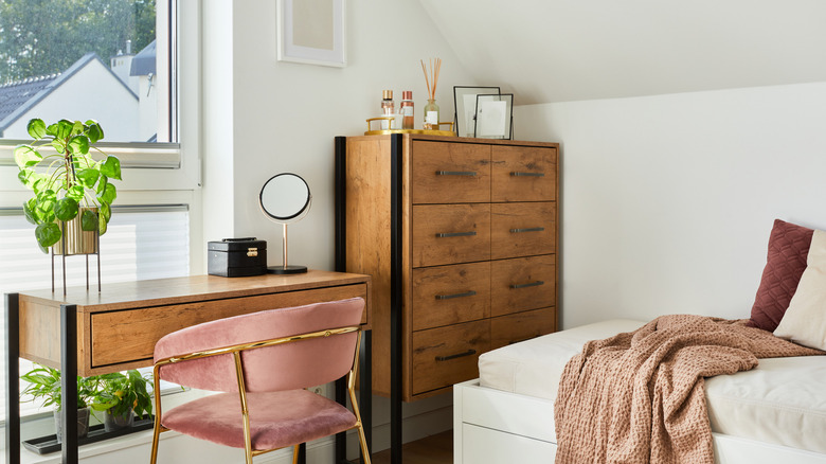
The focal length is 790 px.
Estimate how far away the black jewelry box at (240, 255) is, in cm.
268.9
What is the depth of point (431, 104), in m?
3.24
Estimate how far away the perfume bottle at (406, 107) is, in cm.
314.8
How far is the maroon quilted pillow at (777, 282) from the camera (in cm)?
281.8
